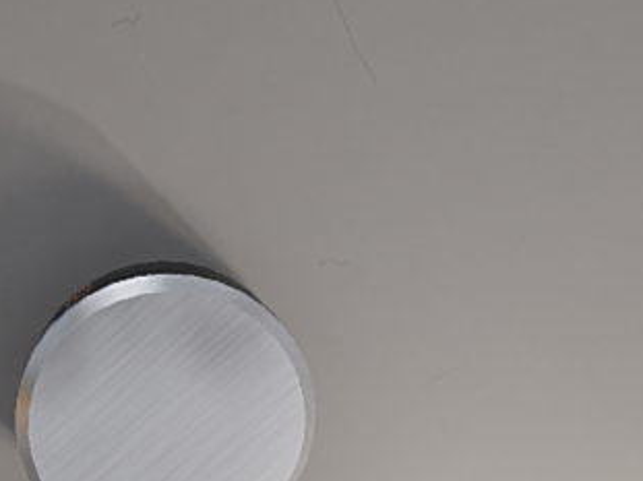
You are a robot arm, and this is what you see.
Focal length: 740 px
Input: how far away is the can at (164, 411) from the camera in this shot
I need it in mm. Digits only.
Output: 197
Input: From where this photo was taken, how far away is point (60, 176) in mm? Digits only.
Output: 217
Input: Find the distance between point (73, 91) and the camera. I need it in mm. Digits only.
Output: 215
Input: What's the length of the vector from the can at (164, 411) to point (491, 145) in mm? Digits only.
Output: 133
